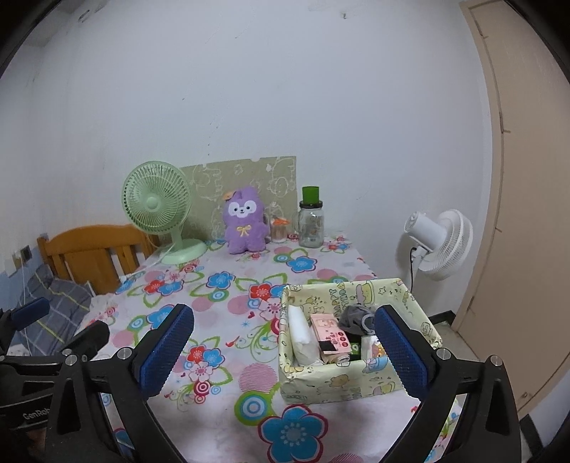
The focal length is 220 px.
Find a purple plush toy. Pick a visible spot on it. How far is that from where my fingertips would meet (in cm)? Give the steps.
Where the fingertips would meet: at (284, 304), depth ≈ 12.9 cm
Purple plush toy: at (246, 221), depth ≈ 66.9 cm
Ahead = object depth − fingertip depth = 66.9 − 12.9 = 54.0 cm
Right of the fingertips ≈ -11.4 cm
Down from the fingertips ≈ -10.6 cm
Straight-line distance = √(ahead² + right² + down²) = √(54.0² + (-11.4)² + (-10.6)²) = 56.2 cm
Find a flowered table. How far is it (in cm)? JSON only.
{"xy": [221, 296], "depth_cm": 47.8}
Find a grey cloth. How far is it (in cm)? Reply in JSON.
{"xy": [356, 319], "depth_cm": 27.7}
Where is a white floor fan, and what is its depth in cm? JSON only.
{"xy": [442, 242], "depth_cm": 64.6}
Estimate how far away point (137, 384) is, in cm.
5.2
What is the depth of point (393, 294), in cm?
32.2
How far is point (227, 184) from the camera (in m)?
0.736
